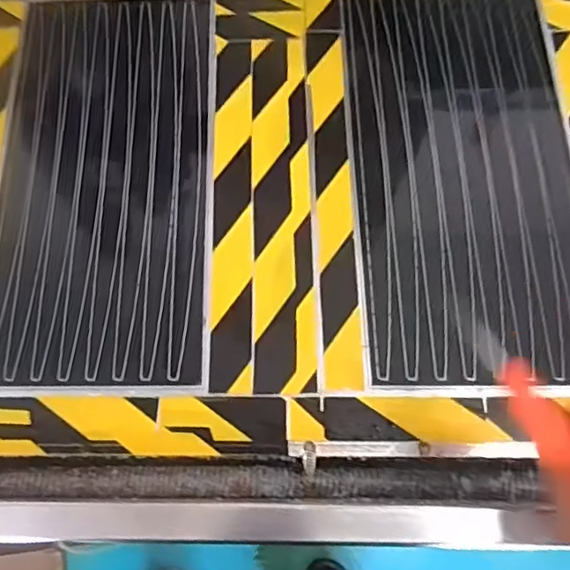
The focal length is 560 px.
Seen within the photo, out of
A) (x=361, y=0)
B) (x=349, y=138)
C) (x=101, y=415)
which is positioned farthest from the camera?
(x=361, y=0)

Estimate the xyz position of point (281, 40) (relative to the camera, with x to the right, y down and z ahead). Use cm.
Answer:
(-0.6, -27.6, 66.0)

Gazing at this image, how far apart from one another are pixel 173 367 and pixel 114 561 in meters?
0.795

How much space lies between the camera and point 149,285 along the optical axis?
0.535 meters

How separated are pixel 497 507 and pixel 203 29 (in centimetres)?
57.5

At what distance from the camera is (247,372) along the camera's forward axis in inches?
20.01

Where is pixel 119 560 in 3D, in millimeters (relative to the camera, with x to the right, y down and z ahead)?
(-341, 569, 1089)

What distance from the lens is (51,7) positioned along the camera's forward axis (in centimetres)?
66.5

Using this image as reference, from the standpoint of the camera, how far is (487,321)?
1.766 feet

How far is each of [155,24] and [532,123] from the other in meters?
0.430

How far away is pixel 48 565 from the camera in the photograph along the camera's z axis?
0.979 m

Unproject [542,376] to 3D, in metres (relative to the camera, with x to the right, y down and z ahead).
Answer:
(0.226, 0.083, 0.517)

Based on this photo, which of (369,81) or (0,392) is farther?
(369,81)

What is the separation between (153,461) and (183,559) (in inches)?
31.92

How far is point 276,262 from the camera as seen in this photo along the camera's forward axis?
1.806ft

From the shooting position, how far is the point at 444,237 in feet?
1.872

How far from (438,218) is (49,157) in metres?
0.408

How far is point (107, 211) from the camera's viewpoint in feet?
1.851

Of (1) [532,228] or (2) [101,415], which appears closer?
(2) [101,415]

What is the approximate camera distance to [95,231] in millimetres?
555

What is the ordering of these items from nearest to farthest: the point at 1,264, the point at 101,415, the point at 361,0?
the point at 101,415 → the point at 1,264 → the point at 361,0

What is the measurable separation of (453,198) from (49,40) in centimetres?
49.0
